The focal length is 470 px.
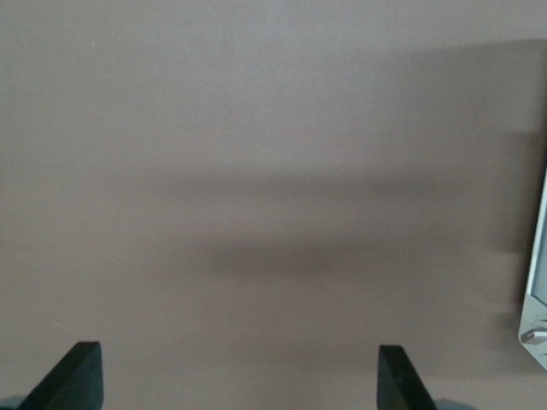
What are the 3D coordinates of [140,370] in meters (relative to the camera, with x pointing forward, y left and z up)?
(0.616, 0.171, -0.214)

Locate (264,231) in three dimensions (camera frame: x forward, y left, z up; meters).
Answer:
(0.573, 0.010, -0.032)

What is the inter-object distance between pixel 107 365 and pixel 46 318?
9.8 centimetres

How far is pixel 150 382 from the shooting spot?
0.620m

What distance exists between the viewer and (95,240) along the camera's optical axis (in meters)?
0.577

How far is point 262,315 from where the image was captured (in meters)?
0.597

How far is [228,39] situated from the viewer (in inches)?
20.59

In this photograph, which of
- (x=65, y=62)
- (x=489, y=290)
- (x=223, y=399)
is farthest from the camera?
(x=223, y=399)

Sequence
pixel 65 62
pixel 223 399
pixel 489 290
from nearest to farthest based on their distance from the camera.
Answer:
pixel 65 62 < pixel 489 290 < pixel 223 399

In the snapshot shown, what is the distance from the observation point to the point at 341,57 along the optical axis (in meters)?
0.526

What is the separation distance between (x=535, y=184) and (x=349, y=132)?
0.768 feet

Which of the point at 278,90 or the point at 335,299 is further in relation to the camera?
the point at 335,299

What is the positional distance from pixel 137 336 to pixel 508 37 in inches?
22.61

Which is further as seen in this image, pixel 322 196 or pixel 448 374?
pixel 448 374

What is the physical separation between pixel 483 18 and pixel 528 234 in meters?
0.263

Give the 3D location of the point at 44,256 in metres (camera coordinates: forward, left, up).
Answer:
(0.582, 0.282, -0.063)

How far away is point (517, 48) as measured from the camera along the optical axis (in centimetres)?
52.1

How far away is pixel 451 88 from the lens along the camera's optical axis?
0.532 meters

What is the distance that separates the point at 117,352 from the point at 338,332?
0.283 metres

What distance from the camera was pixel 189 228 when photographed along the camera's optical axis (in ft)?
1.878

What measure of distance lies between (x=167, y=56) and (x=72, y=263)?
0.279 m

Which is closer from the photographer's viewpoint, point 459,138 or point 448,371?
point 459,138

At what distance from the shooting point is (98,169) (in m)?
0.557
